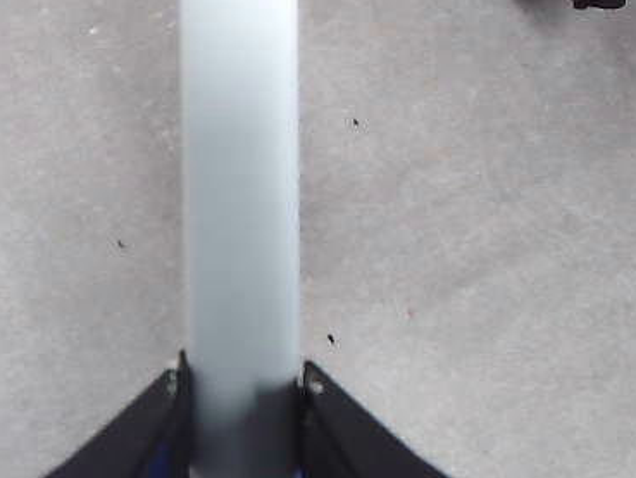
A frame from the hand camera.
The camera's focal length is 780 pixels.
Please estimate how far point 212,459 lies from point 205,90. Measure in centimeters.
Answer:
I get 5.6cm.
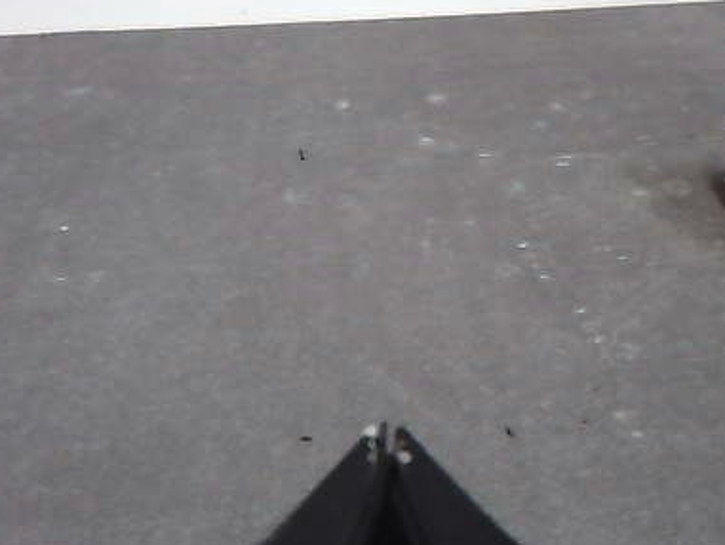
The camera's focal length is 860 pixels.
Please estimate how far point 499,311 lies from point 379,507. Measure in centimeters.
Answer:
I get 26.4cm.
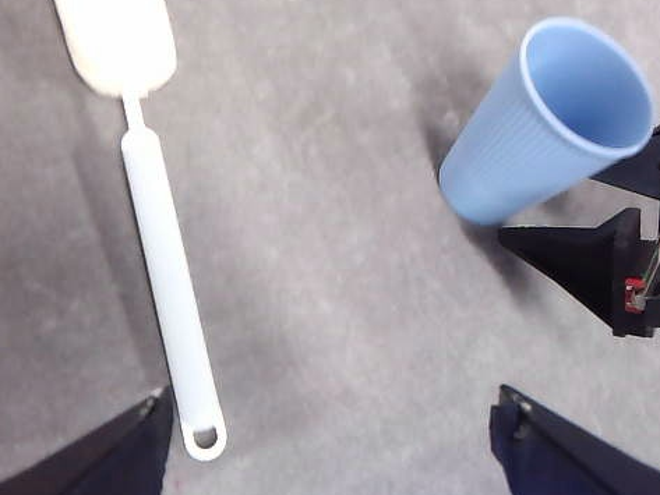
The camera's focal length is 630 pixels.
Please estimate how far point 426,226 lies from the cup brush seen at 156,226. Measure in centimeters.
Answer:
I get 16.7cm.
